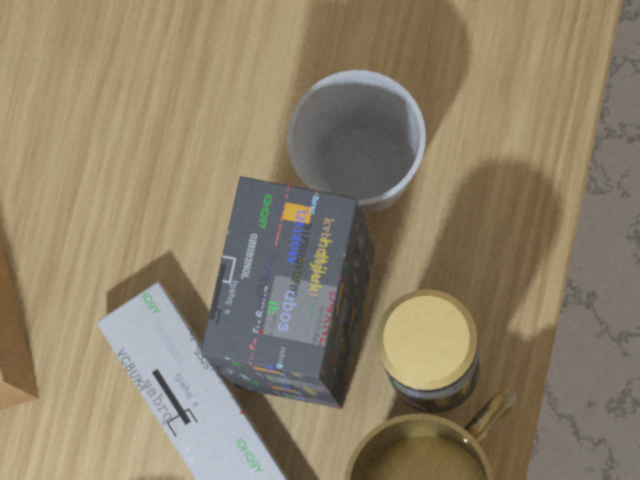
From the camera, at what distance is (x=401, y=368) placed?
1111 millimetres

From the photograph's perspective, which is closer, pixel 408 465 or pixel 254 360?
pixel 254 360

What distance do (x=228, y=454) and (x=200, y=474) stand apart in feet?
0.064

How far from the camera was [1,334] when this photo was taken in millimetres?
1201

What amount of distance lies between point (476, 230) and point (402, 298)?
15.0 cm

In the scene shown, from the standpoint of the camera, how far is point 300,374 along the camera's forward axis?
108.9 cm

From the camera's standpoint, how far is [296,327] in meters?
1.092

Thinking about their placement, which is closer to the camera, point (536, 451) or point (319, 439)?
point (319, 439)

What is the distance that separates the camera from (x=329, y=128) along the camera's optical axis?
49.17 inches

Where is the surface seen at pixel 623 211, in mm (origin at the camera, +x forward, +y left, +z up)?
(1879, -268, 25)

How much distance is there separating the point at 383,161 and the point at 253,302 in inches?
7.83

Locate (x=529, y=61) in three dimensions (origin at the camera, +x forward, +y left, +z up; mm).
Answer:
(1272, -125, 107)

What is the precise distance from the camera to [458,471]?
122.8 cm

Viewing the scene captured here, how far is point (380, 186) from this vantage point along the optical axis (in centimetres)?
126.2

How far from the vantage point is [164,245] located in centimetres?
127.1

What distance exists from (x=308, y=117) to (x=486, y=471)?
0.757ft

